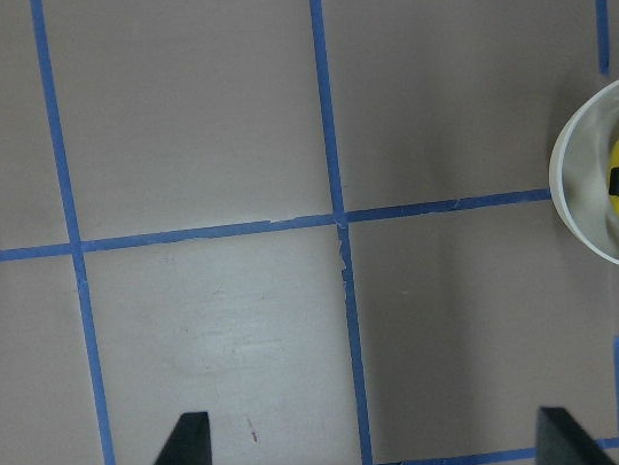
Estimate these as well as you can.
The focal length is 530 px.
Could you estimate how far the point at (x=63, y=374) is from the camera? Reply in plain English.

From the viewpoint of this photo, the point at (x=63, y=374) is 50.3 centimeters away.

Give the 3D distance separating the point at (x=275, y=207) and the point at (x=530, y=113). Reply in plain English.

The estimated distance from the point at (x=530, y=113) to the point at (x=275, y=207) is 24.0 centimeters.

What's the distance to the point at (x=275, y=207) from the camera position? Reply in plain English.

The distance from the camera to the point at (x=275, y=207) is 47.7 centimeters.

